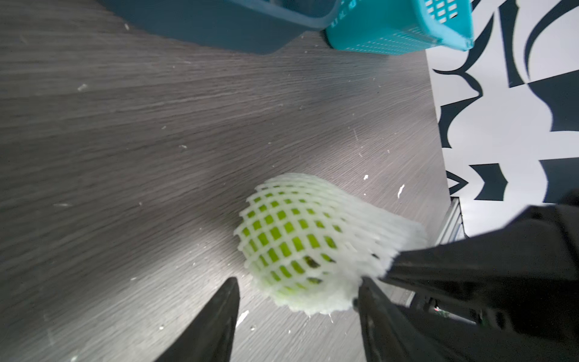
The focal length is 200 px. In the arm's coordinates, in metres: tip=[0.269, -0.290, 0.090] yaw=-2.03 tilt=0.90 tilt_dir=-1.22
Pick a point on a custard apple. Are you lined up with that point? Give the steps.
Custard apple: pixel (291, 241)
Where the gripper would land if lowered straight down: (230, 258)
Offset right in the image ≈ 0.010 m
Offset up in the image ≈ 0.017 m
Image right, in the arm's axes = (cos(yaw), sin(yaw)) = (cos(-2.03), sin(-2.03)) = (-0.443, -0.896)
Image up, in the arm's axes = (-sin(yaw), cos(yaw)) = (0.896, -0.443)
Move = offset right × image right + offset up × image up = 0.010 × (-0.443, -0.896) + 0.017 × (0.896, -0.443) = (0.011, -0.016) m
Goal = tip + move = (0.269, -0.290) + (0.011, -0.016) = (0.280, -0.306) m
Length of the move = √(0.011² + (-0.016)²) = 0.019 m
Lined up (within 0.02 m)? 0.019 < 0.02, so yes
